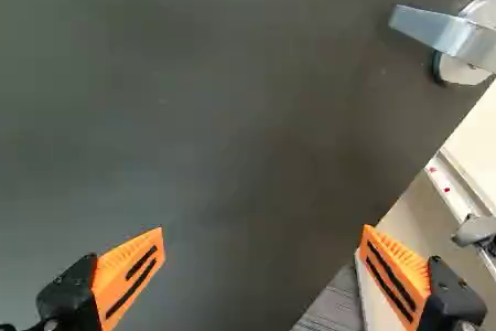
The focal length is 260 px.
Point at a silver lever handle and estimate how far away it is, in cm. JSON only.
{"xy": [478, 43], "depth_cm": 17.4}
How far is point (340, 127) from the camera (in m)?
0.27
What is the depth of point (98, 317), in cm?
11.6
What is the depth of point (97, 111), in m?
0.20
